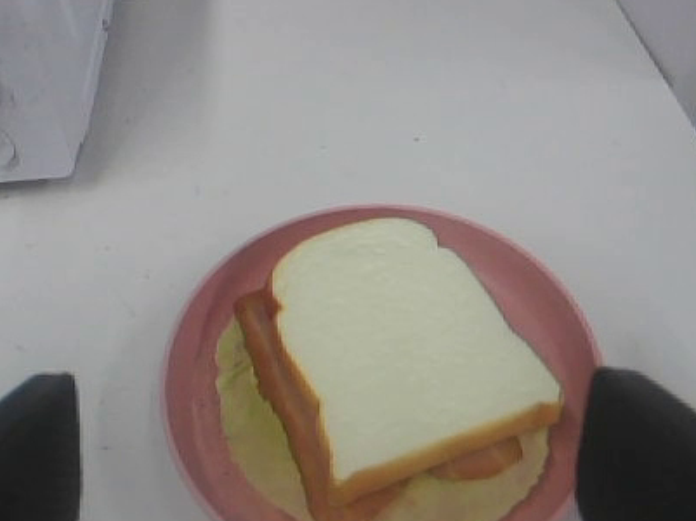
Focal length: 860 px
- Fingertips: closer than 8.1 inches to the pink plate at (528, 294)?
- no
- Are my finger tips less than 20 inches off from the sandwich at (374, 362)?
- yes
